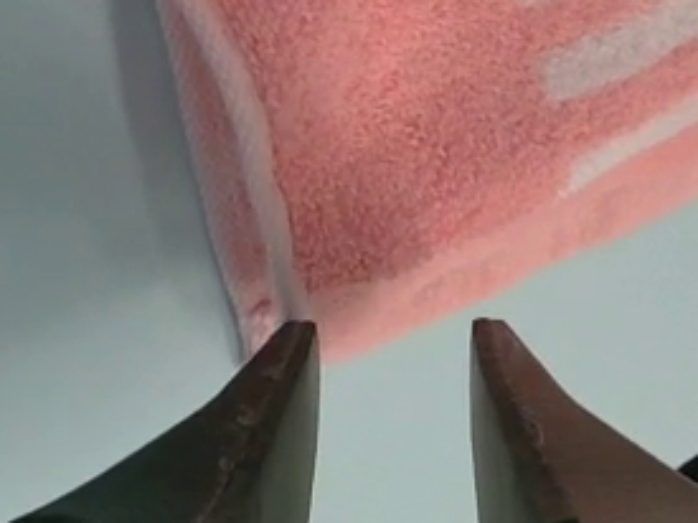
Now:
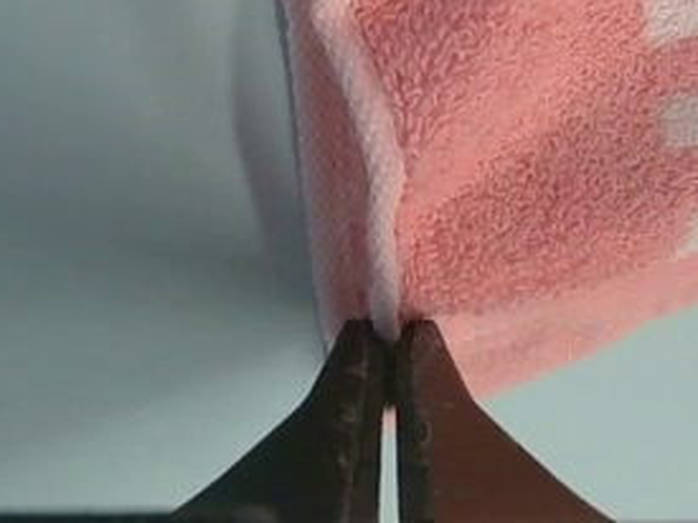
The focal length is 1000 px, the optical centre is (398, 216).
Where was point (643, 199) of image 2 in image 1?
[528, 147]
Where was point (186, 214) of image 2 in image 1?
[79, 178]
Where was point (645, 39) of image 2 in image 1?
out of view
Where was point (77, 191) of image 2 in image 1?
out of view
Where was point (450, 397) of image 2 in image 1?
on the gripper
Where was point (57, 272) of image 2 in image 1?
out of view
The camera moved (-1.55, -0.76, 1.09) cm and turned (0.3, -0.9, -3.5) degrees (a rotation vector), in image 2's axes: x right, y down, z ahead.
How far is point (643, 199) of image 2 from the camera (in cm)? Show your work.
Same point in image 1: (528, 147)
Lens distortion: small
With the camera's turn undone = (528, 147) rotated by (-0.3, 0.9, 3.5) degrees = (548, 161)
Parallax in x = 548 - 643 = -95 px
Pixels from centre = 548 - 398 = 150 px
Depth = (focal length · move right - pixels from centre · move ahead) / parallax = (1000 · (-1.55) - 150 · 1.09) / (-95) = (-1550 - 163.5) / (-95) = -1713.5 / (-95) = 18.0 cm
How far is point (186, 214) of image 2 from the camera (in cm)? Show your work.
Same point in image 1: (79, 178)
Lens distortion: small
With the camera's turn undone = (79, 178) rotated by (-0.3, 0.9, 3.5) degrees = (99, 165)
Parallax in x = 99 - 186 = -87 px
Pixels from centre = 99 - 398 = -299 px
Depth = (focal length · move right - pixels from centre · move ahead) / parallax = (1000 · (-1.55) - (-299) · 1.09) / (-87) = (-1550 - (-325.91)) / (-87) = -1224.09 / (-87) = 14.1 cm
